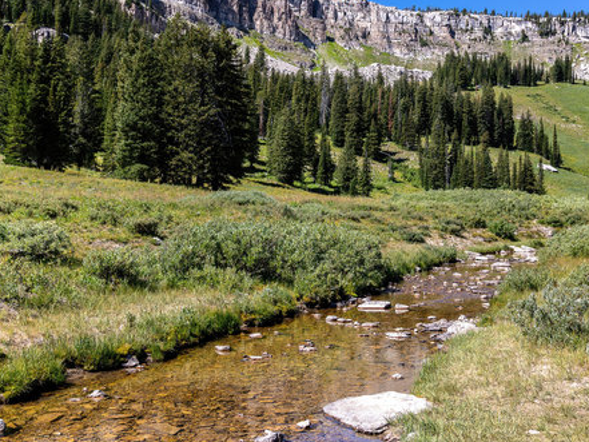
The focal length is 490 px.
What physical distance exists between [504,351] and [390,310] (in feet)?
23.6

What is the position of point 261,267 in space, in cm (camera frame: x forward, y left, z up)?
(2005, 124, -182)

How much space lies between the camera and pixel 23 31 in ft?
241

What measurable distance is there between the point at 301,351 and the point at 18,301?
7771mm

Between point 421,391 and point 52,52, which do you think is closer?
point 421,391

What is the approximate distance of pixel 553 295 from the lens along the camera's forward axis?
42.1 ft

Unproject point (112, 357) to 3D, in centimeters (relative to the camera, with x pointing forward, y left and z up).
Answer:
(1224, 415, -312)

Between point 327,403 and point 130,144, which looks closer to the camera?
point 327,403

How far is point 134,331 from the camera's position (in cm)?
1329

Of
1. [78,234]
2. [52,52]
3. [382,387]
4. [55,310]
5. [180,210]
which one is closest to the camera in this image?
[382,387]

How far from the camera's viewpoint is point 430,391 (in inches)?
382

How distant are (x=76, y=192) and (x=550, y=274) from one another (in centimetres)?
2620

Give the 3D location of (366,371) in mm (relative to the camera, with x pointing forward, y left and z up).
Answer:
(11658, -1742, -3509)

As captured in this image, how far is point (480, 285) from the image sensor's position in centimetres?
2254

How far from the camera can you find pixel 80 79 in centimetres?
7286

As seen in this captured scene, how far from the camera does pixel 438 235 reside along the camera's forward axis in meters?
37.7

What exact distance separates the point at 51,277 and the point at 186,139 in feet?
96.6

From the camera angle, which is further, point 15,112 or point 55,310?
point 15,112

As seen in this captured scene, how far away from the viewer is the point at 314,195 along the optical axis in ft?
162

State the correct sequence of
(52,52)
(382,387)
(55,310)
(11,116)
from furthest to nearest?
(52,52)
(11,116)
(55,310)
(382,387)

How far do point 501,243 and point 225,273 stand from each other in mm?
28271

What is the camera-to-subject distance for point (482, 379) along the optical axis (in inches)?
381

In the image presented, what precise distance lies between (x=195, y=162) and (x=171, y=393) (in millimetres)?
35099
